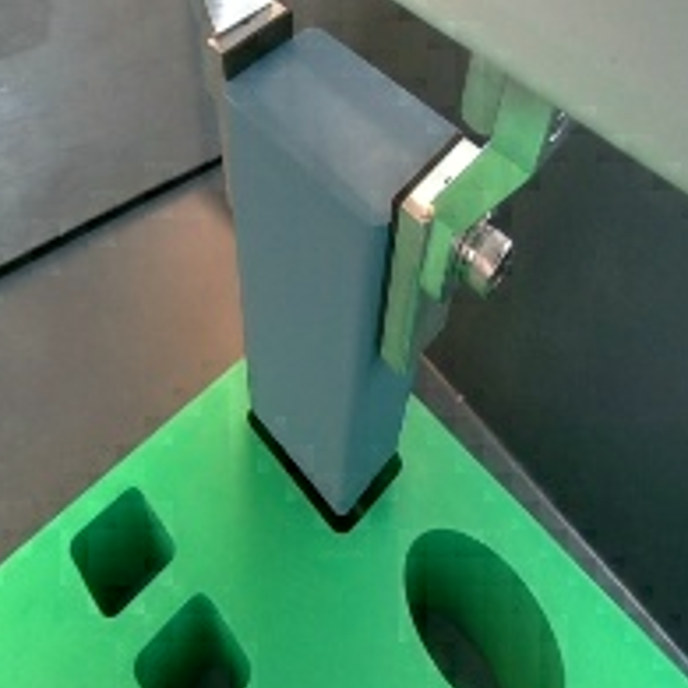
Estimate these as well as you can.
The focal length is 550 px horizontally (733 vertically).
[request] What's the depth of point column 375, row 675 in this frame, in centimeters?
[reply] The depth is 16.4 centimeters.
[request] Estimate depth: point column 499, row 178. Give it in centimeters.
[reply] I'd say 10.1 centimeters.
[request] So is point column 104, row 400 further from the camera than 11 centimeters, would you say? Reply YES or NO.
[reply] YES.
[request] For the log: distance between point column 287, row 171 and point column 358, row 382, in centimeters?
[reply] Around 4.6 centimeters.
